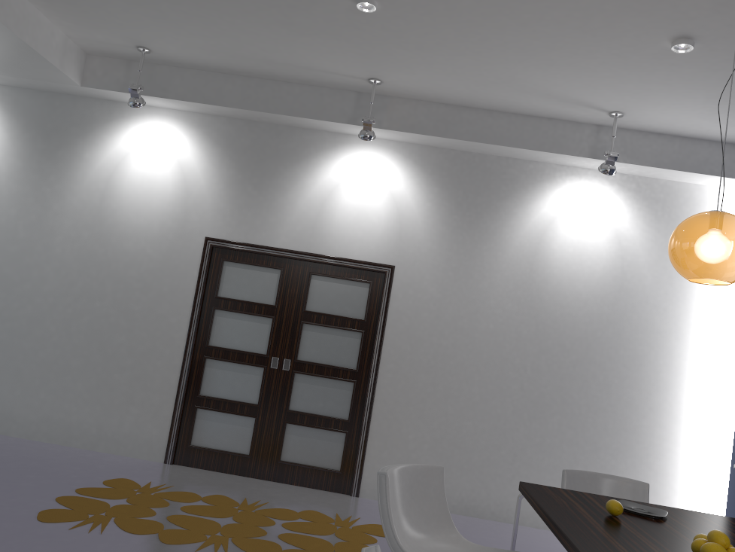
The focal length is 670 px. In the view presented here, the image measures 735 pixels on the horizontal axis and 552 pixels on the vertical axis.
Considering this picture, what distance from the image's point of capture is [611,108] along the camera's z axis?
5352 millimetres

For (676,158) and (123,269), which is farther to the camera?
(123,269)

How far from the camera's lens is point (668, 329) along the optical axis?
584 cm

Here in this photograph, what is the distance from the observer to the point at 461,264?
5.99 m

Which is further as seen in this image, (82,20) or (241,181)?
(241,181)

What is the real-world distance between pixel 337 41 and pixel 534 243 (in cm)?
248

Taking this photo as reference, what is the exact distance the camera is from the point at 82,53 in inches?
235

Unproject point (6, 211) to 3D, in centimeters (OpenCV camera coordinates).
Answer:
(-338, -60, 626)

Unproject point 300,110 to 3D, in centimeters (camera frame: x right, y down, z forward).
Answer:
(-59, -146, 590)

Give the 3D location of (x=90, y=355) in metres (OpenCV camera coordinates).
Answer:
(-2.52, 0.72, 6.08)

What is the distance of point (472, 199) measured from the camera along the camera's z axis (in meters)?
6.04

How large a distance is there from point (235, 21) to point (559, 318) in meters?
3.62

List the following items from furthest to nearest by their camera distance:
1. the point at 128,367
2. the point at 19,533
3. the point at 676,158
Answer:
the point at 128,367 > the point at 676,158 > the point at 19,533

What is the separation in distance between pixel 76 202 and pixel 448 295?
3555 millimetres

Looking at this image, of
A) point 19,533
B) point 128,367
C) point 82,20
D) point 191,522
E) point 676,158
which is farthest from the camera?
point 128,367

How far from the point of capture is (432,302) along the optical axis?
5.97 metres

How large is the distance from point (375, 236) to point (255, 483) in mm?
2405

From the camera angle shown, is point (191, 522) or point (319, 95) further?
point (319, 95)

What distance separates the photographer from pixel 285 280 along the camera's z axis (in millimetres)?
6079

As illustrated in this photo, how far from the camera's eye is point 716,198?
19.5 feet

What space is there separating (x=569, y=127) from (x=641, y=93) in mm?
840

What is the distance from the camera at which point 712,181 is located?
5.83m

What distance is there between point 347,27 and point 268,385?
311 centimetres
